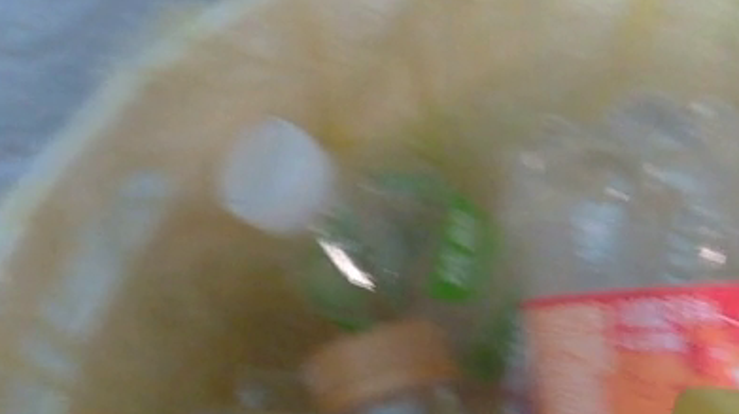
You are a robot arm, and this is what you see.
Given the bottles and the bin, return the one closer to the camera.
The bottles

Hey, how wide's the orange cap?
1.9 centimeters

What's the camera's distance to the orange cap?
20.4 centimeters

